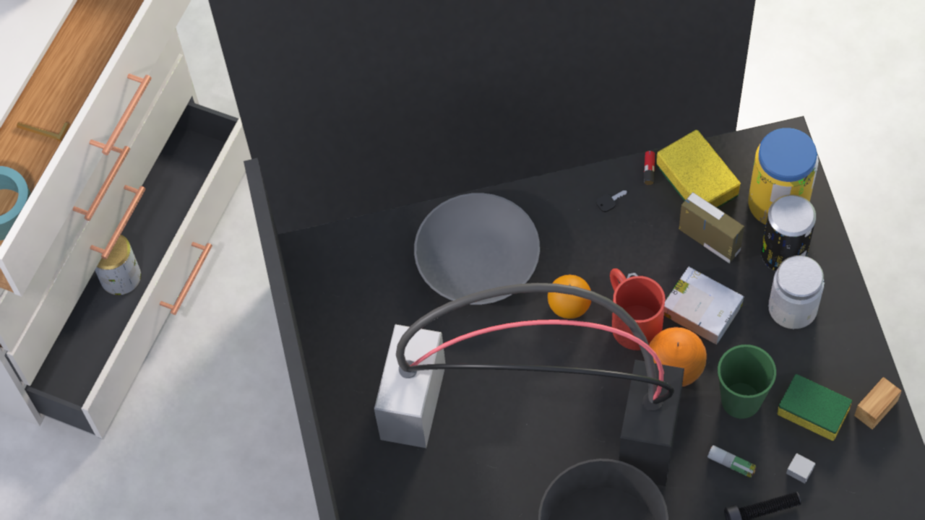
- Report the depth value at the battery at 732,461.
- 2.76 m
- If I'm looking through this camera, how far away is the block at 877,403?
- 2.77 m
- Along the viewing direction, how far away is the bolt at 762,507?
- 2.72 m
- Tell me how far into the scene the mug at 639,305 sits, measured from the camera.
- 2.88 m
- depth of point 741,171
- 2.98 m
- Point 818,334 is how far from the camera?
- 2.86 m
- Of point 647,474 and point 608,22, which has the smaller depth?
- Point 647,474
- Depth comparison between point 475,185 and point 782,313: which is farther?
- Point 475,185
